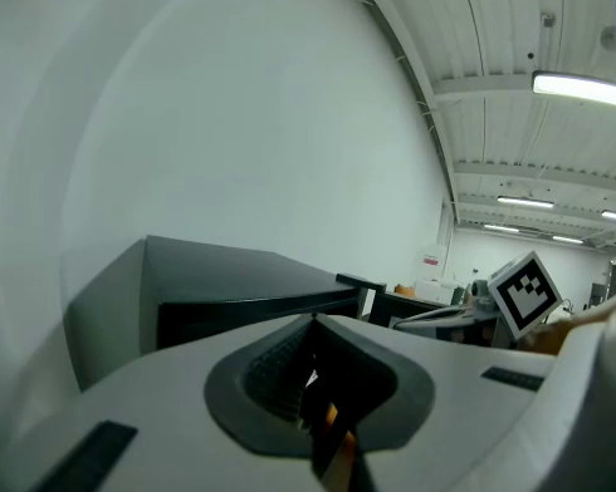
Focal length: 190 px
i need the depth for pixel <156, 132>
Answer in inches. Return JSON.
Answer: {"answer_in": 12.4}
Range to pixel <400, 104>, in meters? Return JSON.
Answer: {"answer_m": 1.177}
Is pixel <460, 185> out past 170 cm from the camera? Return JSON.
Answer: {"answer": true}
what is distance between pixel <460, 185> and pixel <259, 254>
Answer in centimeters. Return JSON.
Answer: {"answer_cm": 456.3}
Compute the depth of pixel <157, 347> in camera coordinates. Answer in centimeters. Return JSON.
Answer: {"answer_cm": 13.0}
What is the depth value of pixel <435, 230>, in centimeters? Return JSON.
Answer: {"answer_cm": 286.1}
